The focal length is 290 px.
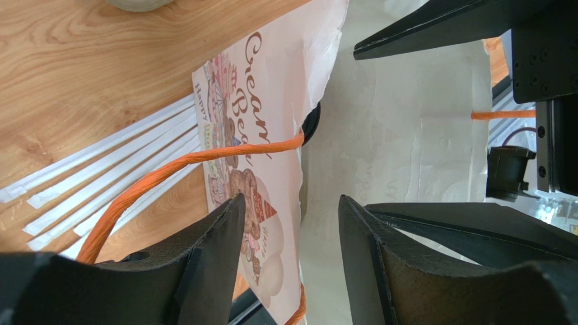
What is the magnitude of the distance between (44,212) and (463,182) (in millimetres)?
390

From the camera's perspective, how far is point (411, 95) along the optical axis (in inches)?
9.27

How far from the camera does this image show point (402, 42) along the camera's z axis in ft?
0.47

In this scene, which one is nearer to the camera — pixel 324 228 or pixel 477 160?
pixel 477 160

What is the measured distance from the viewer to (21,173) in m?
0.29

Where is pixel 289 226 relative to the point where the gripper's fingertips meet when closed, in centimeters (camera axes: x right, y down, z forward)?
(-0.1, 1.4, 1.0)

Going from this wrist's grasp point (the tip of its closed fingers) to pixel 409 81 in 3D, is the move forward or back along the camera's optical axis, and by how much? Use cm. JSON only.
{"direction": "forward", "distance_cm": 8.5}

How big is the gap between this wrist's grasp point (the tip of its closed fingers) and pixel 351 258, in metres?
0.04

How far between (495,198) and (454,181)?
353 mm

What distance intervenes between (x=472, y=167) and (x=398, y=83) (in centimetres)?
9.1

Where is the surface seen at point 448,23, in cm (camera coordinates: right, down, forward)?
(6.6, -6.0, 12.3)

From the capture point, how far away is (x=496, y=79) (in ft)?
2.03

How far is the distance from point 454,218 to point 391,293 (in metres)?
0.09

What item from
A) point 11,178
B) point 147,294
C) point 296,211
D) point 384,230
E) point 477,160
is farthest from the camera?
point 11,178

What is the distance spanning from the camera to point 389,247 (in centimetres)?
8.2

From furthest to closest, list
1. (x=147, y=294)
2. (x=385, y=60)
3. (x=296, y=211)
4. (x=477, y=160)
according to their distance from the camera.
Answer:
(x=385, y=60) → (x=477, y=160) → (x=296, y=211) → (x=147, y=294)

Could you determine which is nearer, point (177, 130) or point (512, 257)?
point (512, 257)

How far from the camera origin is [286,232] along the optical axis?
0.16 m

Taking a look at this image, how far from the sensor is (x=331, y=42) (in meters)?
0.13

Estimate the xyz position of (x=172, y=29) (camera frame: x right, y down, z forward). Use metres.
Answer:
(-0.139, -0.157, 0.336)

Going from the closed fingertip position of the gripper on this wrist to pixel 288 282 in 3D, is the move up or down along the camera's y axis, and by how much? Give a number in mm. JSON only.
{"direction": "down", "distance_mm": 46}

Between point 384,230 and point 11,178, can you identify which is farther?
point 11,178

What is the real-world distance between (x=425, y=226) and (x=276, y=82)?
107 millimetres

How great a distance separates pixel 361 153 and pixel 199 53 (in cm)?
22.7

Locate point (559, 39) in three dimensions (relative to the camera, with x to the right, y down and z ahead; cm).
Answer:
(10.9, -5.2, 11.9)

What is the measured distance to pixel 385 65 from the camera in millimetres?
249

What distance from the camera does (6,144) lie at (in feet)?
0.93
